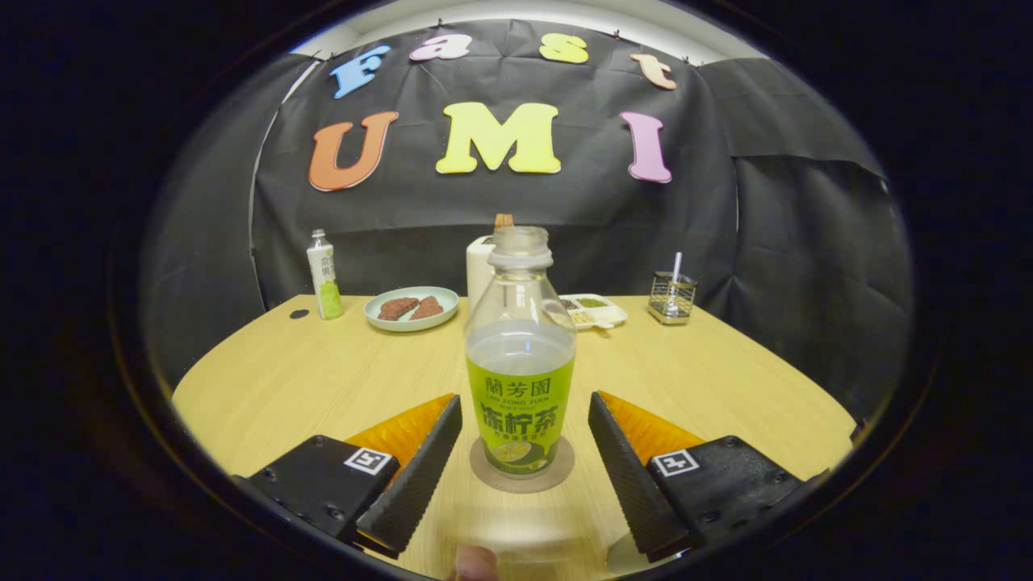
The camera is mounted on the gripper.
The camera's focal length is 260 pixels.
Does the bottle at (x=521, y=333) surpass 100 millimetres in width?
no
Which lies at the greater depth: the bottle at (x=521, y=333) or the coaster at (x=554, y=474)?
the coaster
